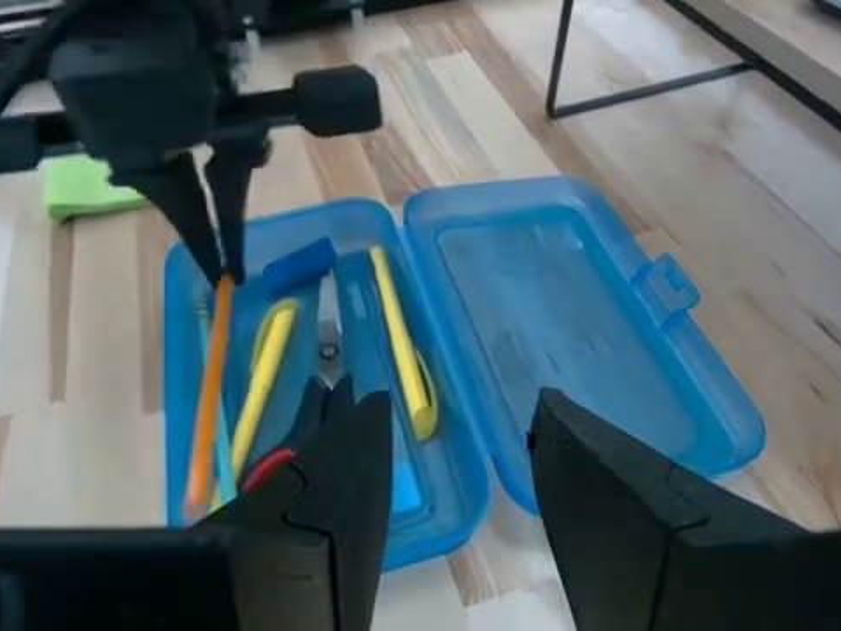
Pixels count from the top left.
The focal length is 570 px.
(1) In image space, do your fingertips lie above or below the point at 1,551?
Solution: In the photo, the fingertips are above the point at 1,551.
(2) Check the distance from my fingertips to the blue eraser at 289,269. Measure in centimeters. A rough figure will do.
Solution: 28 centimeters.
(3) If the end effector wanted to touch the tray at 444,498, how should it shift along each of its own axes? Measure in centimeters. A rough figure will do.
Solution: Right 1 centimeter, then down 13 centimeters, then forward 14 centimeters.
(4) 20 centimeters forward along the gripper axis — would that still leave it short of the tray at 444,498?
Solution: No.
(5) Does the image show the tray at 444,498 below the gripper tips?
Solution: Yes.
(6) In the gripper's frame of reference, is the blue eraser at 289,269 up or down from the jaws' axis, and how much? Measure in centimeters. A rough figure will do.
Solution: Down 4 centimeters.
